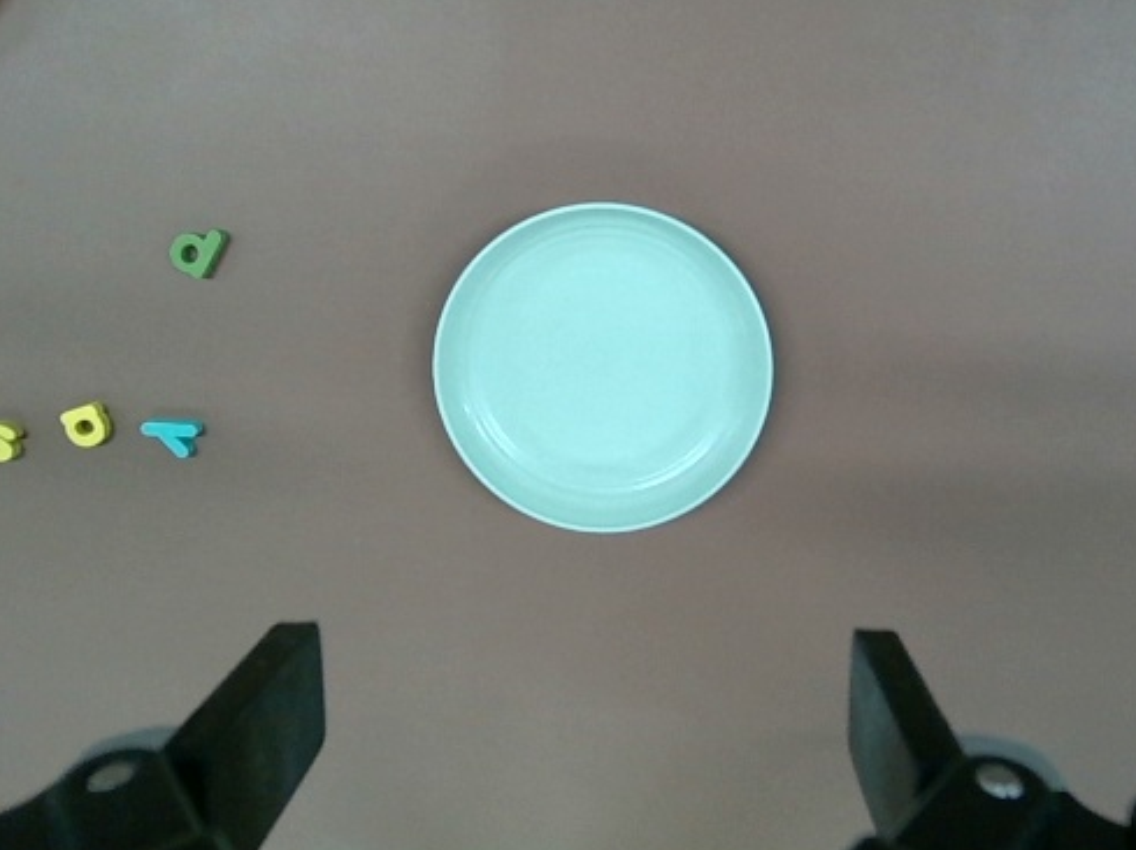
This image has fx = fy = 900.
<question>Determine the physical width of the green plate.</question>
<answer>approx. 19.9cm</answer>
